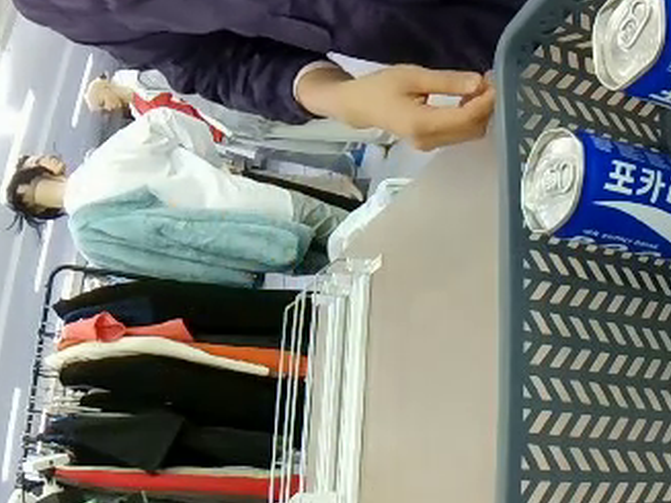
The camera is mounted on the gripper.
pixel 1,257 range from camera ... 16 ft
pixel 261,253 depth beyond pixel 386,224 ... 4 ft
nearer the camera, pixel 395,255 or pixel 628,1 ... pixel 628,1
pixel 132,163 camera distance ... 7 ft
